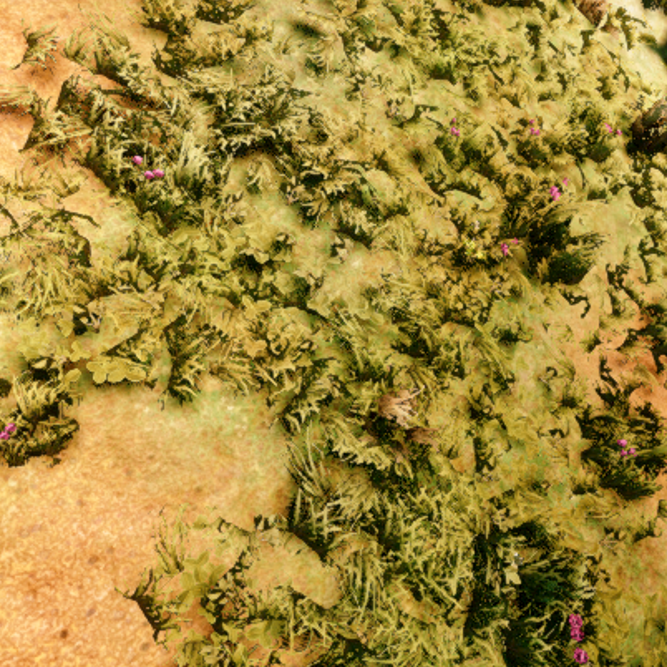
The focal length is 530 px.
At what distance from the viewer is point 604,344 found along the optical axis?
3463 millimetres

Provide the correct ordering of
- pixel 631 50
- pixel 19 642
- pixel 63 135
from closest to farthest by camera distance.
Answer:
pixel 19 642
pixel 63 135
pixel 631 50

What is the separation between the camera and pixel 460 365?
9.82 feet

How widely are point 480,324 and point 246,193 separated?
1.54m

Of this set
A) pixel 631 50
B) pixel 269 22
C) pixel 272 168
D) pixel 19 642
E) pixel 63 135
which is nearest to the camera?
pixel 19 642

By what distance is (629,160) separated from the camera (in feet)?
13.8

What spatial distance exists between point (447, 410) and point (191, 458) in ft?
4.46

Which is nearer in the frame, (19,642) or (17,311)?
(19,642)

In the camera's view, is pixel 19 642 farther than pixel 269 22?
No

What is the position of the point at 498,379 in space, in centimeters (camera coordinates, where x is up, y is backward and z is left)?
(-27, -309, -100)

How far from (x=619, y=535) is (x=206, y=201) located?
2969mm

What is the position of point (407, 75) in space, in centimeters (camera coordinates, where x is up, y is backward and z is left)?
(171, -344, -50)

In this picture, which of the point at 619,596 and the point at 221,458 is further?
the point at 619,596

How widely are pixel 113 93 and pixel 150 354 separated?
1.49m

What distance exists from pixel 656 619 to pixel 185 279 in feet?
10.6

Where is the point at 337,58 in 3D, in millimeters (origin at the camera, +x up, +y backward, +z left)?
(1706, -3259, -40)

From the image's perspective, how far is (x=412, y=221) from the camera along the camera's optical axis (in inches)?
124

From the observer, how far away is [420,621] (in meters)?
2.56

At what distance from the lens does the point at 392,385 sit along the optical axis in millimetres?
2845

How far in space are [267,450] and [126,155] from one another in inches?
67.9

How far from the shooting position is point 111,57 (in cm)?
302

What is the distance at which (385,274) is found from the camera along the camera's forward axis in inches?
118

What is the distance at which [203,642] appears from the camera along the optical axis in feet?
7.73
